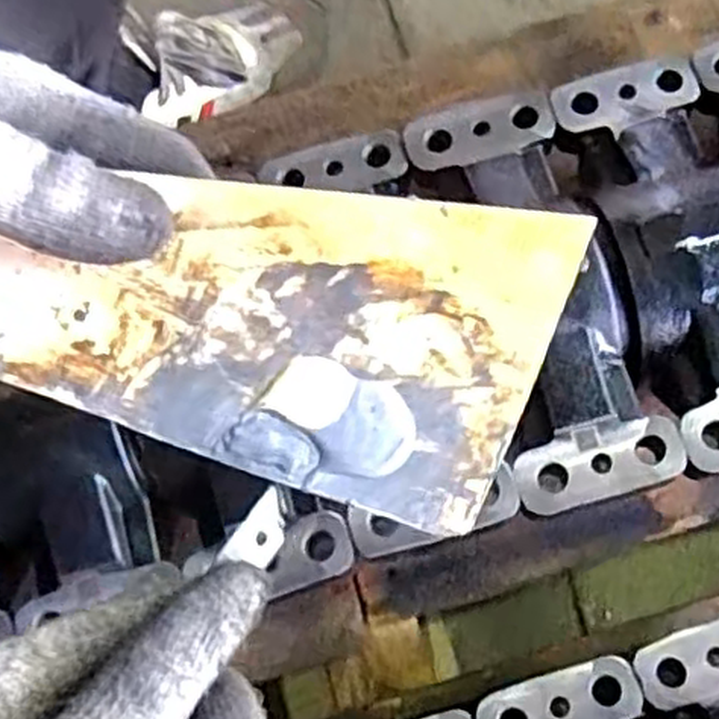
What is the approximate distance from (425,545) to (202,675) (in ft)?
0.640

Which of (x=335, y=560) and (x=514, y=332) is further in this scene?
(x=335, y=560)

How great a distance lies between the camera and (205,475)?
0.450 meters

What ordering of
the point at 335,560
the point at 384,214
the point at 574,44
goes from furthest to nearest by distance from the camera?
the point at 574,44 > the point at 335,560 > the point at 384,214

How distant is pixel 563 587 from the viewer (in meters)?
0.609

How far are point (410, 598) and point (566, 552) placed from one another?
93mm

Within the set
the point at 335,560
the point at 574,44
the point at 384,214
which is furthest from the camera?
the point at 574,44

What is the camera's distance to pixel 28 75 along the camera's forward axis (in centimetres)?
28.1

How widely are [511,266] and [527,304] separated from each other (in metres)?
0.013

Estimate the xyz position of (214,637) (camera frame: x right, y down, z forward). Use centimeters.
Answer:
(-3.9, 7.6, 24.3)

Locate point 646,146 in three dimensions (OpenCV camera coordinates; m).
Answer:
(0.155, -0.115, 0.481)

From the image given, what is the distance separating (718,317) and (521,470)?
0.404ft

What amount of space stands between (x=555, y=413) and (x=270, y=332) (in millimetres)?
192

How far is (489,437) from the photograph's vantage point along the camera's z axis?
11.44 inches

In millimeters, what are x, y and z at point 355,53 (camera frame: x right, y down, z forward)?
(-2, -251, 759)

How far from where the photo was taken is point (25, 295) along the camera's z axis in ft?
0.938

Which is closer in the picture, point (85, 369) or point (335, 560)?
point (85, 369)

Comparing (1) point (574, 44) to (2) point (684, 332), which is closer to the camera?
(2) point (684, 332)

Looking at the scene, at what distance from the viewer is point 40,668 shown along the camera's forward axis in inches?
9.61

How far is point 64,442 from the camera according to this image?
44.1 cm

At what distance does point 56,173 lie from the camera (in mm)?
258

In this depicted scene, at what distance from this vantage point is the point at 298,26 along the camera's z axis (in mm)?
704

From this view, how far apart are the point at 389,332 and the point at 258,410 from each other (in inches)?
1.91
